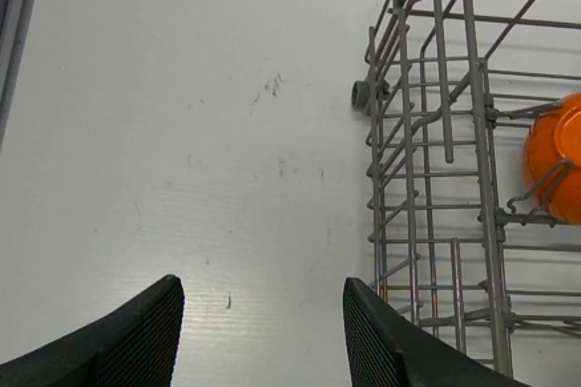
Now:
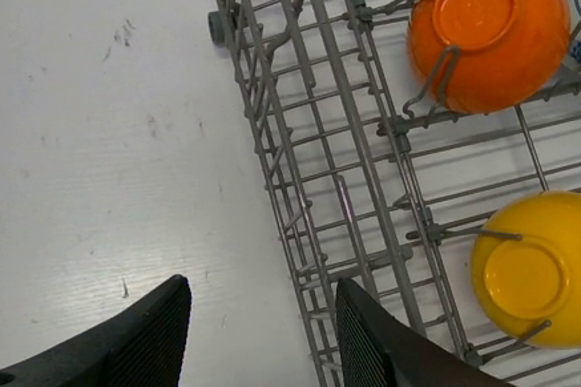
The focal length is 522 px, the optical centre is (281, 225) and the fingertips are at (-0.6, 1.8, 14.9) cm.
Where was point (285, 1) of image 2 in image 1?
[442, 86]
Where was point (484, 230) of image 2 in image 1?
[557, 331]
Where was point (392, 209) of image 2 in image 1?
[475, 288]
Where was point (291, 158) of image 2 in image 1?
[411, 219]
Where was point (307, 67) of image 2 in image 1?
[450, 146]
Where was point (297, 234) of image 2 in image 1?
[385, 287]
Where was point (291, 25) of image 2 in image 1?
[444, 107]
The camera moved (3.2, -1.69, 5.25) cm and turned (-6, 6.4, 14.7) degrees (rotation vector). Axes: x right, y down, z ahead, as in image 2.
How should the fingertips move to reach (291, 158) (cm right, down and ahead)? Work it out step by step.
Match in image 1: (411, 219)
Lens distortion: small
Without the rotation = (411, 219) rotated by (6, -6.4, -14.7) degrees = (339, 140)
Parallax in x = 339 − 291 = 48 px
Pixels from centre = 339 − 281 = 58 px
Depth = (focal length × move right − pixels from centre × move ahead) / parallax = (522 × 3.2 − 58 × 5.25) / 48 = (1670.4 − 304.5) / 48 = 1365.9 / 48 = 28.5 cm
Right of the camera = (x − centre x) × depth / focal length = (291 − 281) × 28.5 / 522 = 0.5 cm
Down from the camera = (y − centre y) × depth / focal length = (158 − 225) × 28.5 / 522 = -3.7 cm
From the fingertips = (right, down, depth) − fingertips = (0.5, -3.7, 28.5) − (-0.6, 1.8, 14.9) = (1.1, -5.5, 13.6) cm
Would the fingertips close on that exact spot? no
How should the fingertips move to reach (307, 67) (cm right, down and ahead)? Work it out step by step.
Match in image 1: (450, 146)
Lens distortion: small
Without the rotation = (450, 146) rotated by (6, -6.4, -14.7) degrees = (359, 59)
Parallax in x = 359 − 307 = 52 px
Pixels from centre = 359 − 281 = 78 px
Depth = (focal length × move right − pixels from centre × move ahead) / parallax = (522 × 3.2 − 78 × 5.25) / 52 = (1670.4 − 409.5) / 52 = 1260.9 / 52 = 24.2 cm
Right of the camera = (x − centre x) × depth / focal length = (307 − 281) × 24.2 / 522 = 1.2 cm
Down from the camera = (y − centre y) × depth / focal length = (67 − 225) × 24.2 / 522 = -7.3 cm
From the fingertips = (right, down, depth) − fingertips = (1.2, -7.3, 24.2) − (-0.6, 1.8, 14.9) = (1.8, -9.1, 9.3) cm
Would the fingertips close on that exact spot? no
